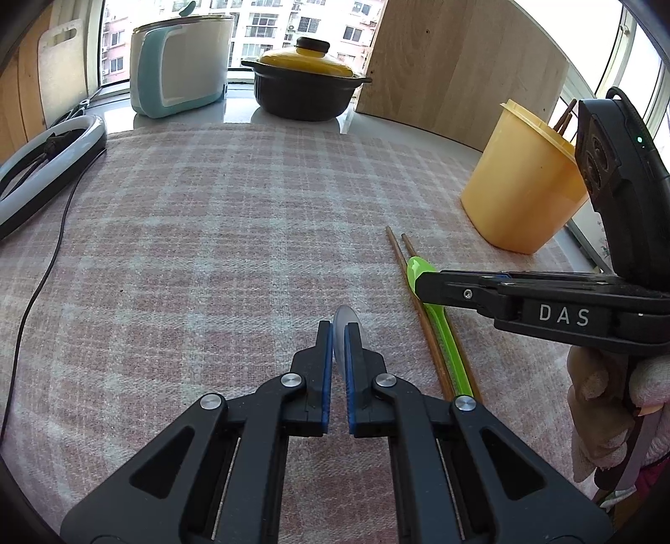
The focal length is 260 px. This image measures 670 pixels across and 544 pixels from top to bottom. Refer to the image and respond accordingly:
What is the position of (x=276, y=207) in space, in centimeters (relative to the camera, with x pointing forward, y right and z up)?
(19.3, -4.7, 4.4)

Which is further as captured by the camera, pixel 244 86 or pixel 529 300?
pixel 244 86

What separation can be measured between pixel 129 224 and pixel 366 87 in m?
0.424

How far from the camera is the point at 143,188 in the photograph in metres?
0.170

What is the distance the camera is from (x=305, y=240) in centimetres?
17.9

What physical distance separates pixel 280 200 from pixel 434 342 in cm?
15.5

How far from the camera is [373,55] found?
0.336 meters

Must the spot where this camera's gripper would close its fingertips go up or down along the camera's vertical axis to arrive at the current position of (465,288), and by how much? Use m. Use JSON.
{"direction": "up", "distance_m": 0.022}

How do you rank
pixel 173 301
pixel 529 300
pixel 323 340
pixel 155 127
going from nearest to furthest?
pixel 529 300, pixel 323 340, pixel 173 301, pixel 155 127

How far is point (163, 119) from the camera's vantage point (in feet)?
0.839

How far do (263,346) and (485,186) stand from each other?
258 mm

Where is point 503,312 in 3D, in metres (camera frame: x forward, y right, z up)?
(0.084, 0.065, -0.019)

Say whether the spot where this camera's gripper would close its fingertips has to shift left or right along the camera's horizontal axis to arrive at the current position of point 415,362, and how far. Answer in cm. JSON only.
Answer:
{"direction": "right", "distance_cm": 4.8}

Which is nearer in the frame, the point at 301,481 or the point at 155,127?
the point at 301,481

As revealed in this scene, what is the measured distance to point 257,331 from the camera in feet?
0.428

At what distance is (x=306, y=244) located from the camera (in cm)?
17.8

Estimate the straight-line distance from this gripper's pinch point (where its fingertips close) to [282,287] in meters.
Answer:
0.044

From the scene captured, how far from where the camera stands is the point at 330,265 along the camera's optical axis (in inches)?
6.73

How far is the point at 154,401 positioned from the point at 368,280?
0.149m

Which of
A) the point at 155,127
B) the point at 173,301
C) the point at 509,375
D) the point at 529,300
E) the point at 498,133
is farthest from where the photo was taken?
the point at 155,127

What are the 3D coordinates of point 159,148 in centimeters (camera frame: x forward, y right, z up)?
(21.1, -19.2, 12.6)

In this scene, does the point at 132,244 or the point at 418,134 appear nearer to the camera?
the point at 132,244

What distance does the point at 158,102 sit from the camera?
8.63 inches

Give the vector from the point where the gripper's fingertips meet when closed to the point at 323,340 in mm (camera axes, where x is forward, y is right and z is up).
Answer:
(-28, -5, 3)

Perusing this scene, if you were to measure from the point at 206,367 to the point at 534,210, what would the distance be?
0.964 feet

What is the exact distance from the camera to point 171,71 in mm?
206

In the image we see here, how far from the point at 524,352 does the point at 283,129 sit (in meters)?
0.349
